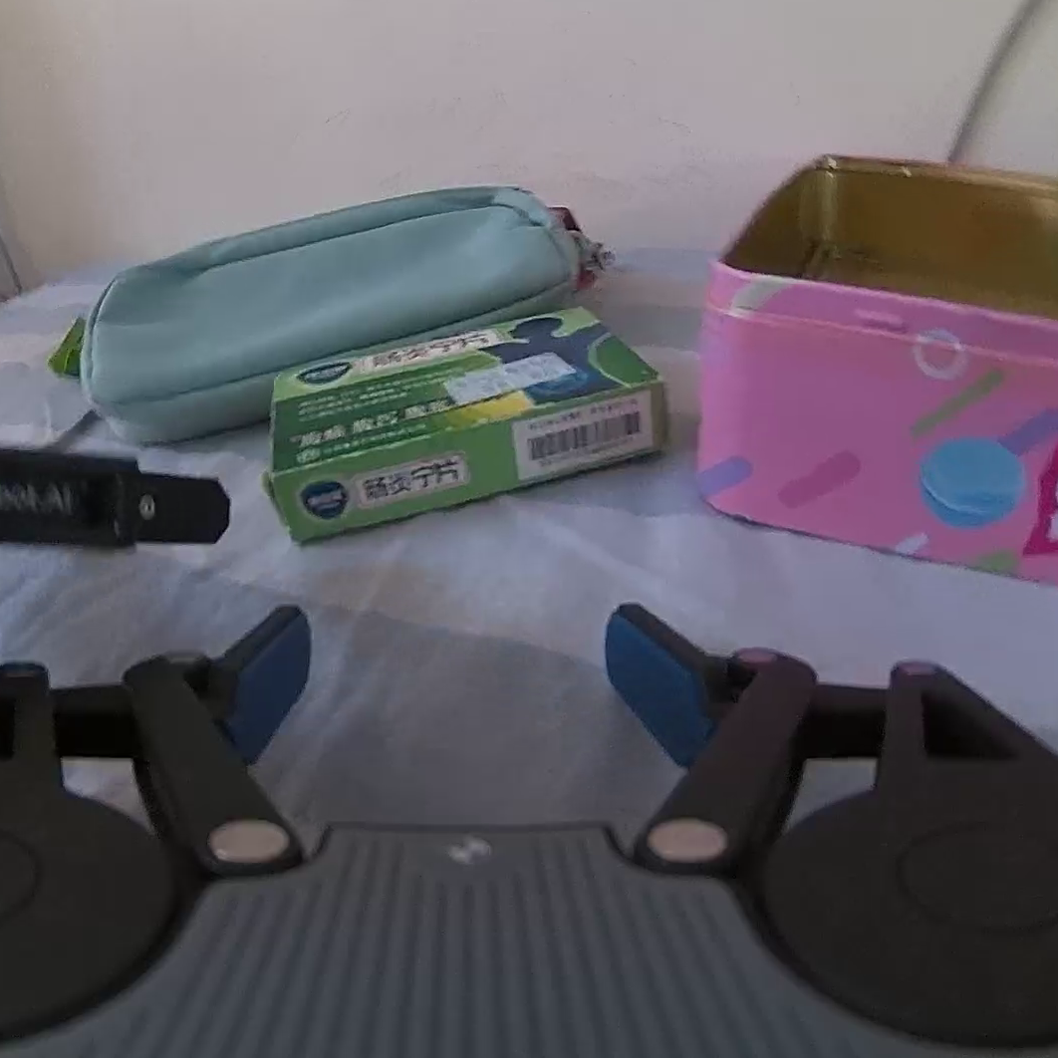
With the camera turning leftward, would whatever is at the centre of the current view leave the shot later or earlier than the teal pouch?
Earlier.
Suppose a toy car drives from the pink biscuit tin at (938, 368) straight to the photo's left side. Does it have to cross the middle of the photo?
Yes.
